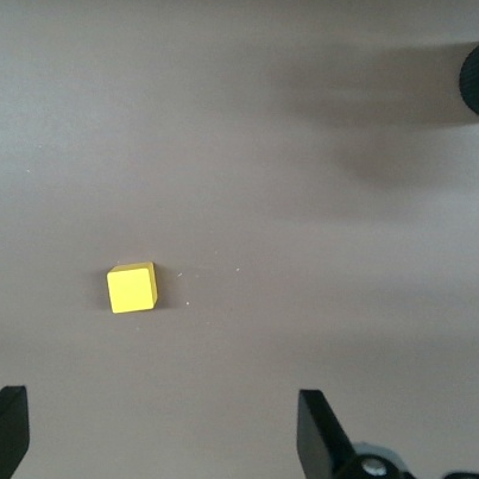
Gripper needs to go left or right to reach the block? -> left
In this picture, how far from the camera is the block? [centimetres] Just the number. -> 53.6
